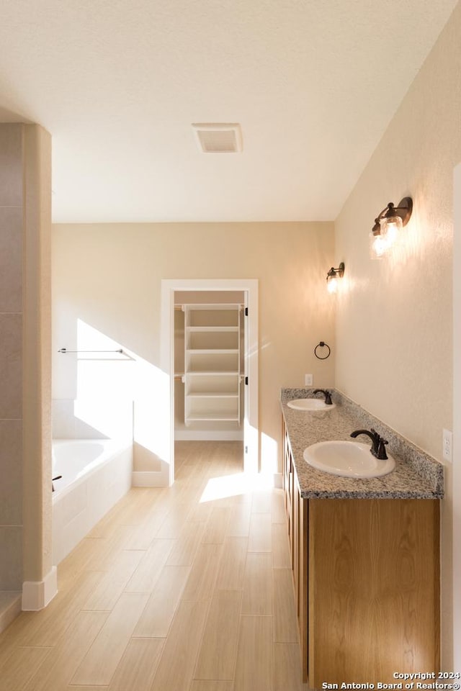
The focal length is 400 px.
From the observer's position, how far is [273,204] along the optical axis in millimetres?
3607

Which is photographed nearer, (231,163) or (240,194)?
(231,163)

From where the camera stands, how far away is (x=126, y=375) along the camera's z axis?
13.4 ft

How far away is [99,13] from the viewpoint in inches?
59.8

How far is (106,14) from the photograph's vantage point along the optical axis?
152cm

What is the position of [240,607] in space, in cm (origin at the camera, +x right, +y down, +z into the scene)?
(6, 144, 220)

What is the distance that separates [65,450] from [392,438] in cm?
304

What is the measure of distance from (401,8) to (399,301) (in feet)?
4.00

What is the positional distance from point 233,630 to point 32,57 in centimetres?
287

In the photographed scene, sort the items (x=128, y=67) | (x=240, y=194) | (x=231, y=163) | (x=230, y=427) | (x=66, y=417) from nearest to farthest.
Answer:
(x=128, y=67)
(x=231, y=163)
(x=240, y=194)
(x=66, y=417)
(x=230, y=427)

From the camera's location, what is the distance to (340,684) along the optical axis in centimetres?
158

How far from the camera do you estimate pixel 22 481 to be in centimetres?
225

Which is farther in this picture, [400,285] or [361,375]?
[361,375]

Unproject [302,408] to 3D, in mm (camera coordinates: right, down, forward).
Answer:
(611, 532, 3383)

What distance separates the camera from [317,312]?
4.07 metres

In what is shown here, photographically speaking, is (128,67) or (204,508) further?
(204,508)

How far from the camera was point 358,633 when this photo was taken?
5.15 ft

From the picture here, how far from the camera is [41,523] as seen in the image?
2.24 m

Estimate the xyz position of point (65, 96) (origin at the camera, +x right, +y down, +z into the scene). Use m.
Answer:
(-0.84, -1.27, 2.04)

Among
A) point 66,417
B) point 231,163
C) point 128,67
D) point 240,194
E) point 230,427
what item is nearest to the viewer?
point 128,67

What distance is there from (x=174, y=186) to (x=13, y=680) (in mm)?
3117

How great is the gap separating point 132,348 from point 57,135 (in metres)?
2.14

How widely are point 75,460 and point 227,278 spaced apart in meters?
2.29
